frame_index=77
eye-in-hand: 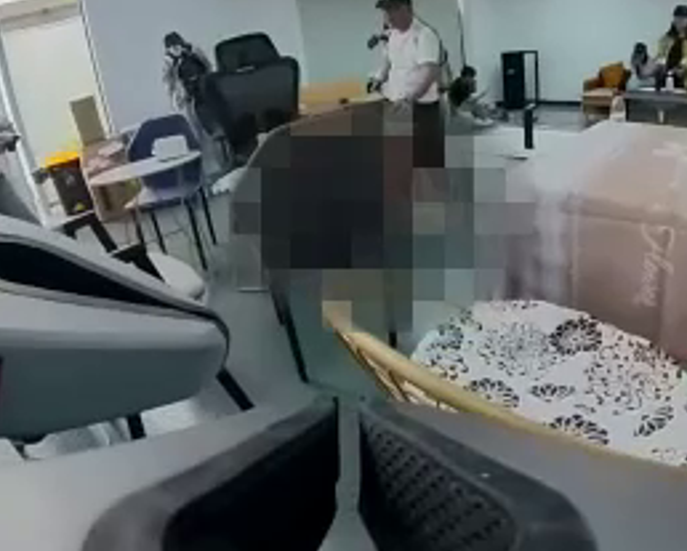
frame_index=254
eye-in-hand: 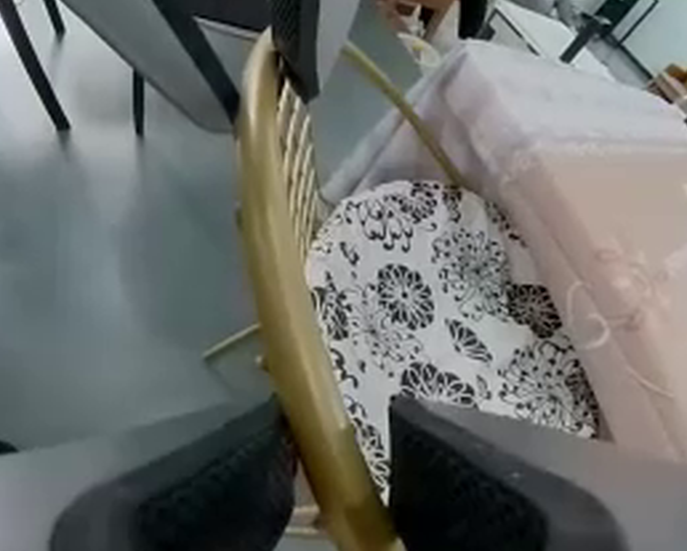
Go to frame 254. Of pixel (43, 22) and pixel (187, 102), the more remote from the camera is pixel (43, 22).
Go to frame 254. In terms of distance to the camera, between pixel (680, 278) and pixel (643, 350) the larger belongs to pixel (680, 278).
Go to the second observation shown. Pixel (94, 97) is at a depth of 92 cm.
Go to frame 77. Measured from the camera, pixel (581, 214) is 68 cm away.
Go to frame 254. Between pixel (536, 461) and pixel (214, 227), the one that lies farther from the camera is pixel (214, 227).
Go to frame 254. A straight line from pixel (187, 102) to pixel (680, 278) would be 46 cm long.
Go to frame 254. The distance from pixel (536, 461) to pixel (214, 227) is 92 cm.
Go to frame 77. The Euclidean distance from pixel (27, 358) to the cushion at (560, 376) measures 64 cm.
